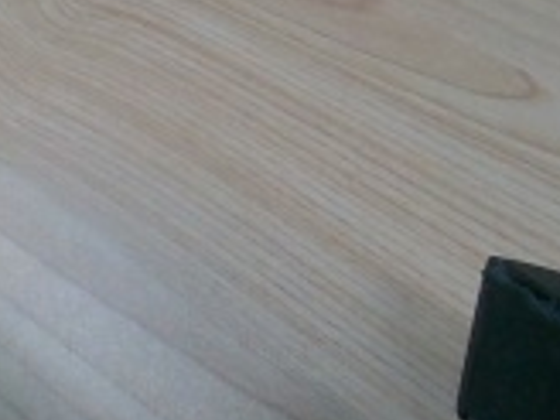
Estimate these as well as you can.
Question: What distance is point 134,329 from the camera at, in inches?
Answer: 4.8 inches

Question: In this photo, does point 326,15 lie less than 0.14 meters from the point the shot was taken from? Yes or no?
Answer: no

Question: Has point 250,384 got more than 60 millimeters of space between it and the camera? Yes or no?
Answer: yes

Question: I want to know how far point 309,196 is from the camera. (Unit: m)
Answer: 0.147 meters

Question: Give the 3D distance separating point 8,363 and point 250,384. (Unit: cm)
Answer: 3.9 centimeters

